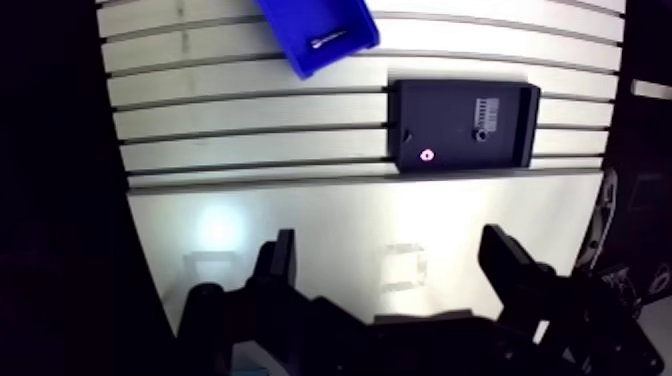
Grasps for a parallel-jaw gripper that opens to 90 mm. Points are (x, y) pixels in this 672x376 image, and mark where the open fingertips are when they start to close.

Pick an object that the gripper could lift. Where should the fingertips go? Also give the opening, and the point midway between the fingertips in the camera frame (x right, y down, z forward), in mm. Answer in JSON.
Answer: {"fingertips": [[468, 94], [469, 73]], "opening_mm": 30, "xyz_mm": [201, -147, 480]}

